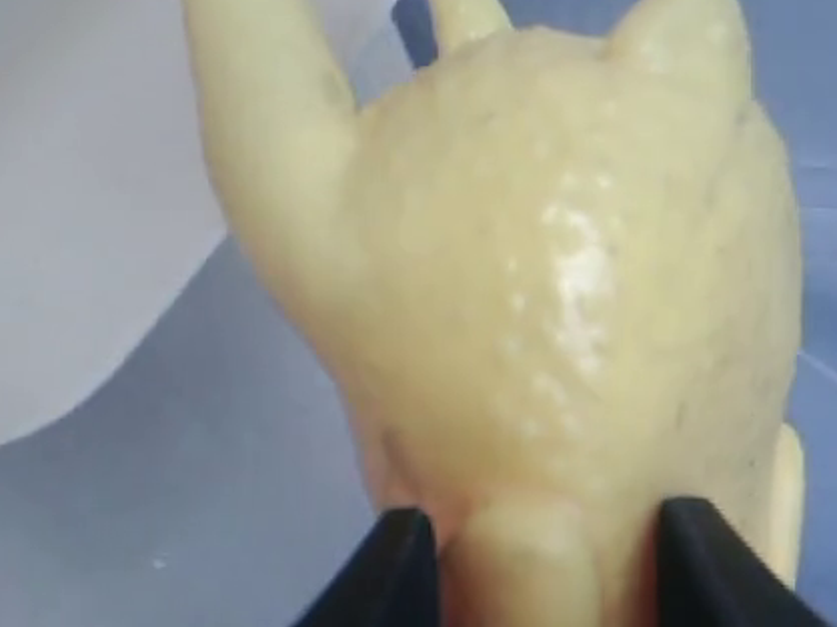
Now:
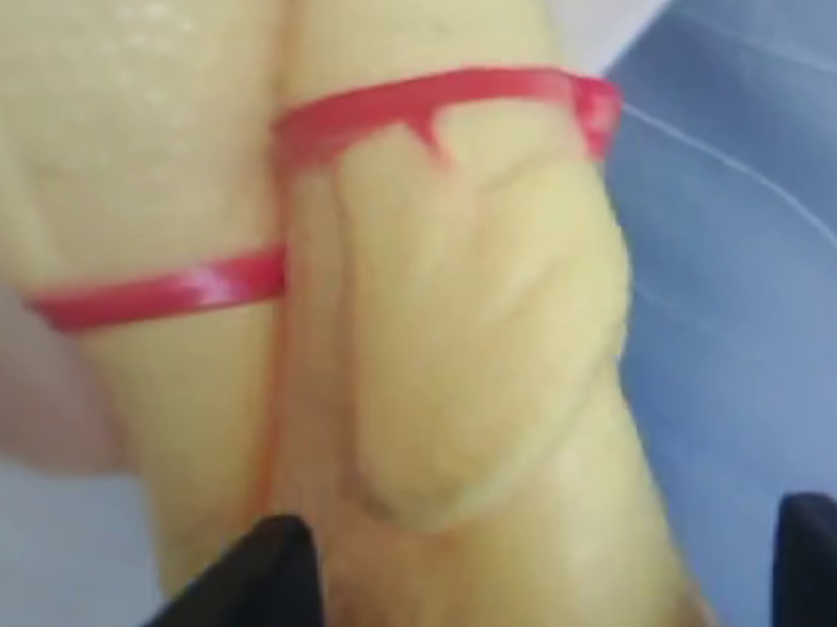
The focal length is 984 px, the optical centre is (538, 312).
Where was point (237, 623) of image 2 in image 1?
on the gripper
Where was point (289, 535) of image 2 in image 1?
on the gripper
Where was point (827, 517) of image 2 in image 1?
on the gripper
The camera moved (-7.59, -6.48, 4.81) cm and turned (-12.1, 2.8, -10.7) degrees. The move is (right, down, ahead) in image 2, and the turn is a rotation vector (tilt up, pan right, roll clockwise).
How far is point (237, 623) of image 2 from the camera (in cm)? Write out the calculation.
In image 1: it moves with the camera, so can't triangulate
Depth by eye ~ 9.2 cm
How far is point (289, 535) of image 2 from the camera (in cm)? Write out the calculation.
In image 1: it moves with the camera, so can't triangulate
Depth by eye ~ 10.9 cm
